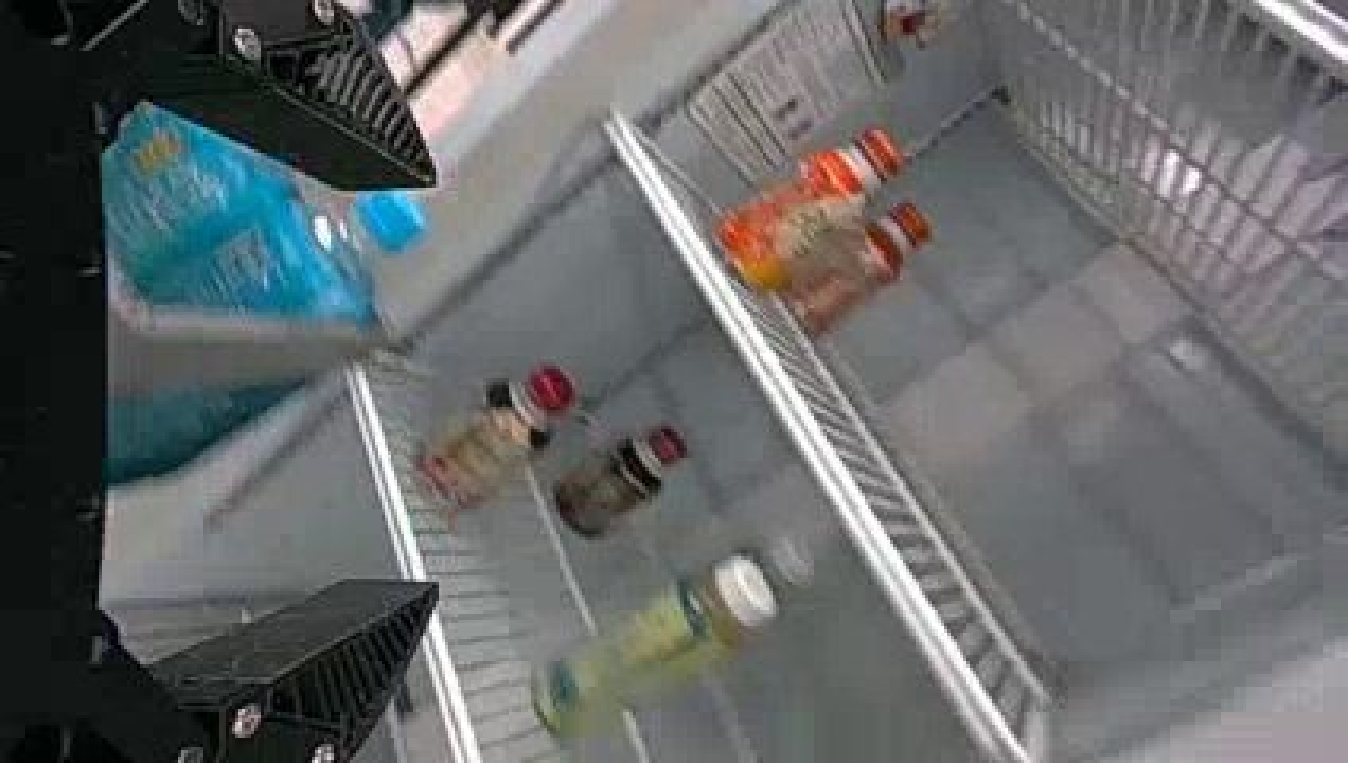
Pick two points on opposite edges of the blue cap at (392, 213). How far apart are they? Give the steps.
True size ~ 3.9 cm
Endpoints: (369, 233), (410, 198)
Apparent size = sqrt((410 - 369)**2 + (233 - 198)**2) = 54 px
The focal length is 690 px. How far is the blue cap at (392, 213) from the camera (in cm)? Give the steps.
Distance = focal length * true size / apparent size = 690 * 3.9 / 54 = 49.8 cm
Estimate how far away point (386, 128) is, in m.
0.155
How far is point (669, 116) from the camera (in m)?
0.518
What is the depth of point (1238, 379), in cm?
57.2
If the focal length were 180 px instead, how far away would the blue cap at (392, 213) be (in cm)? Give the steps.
Distance = focal length * true size / apparent size = 180 * 3.9 / 54 = 13.0 cm
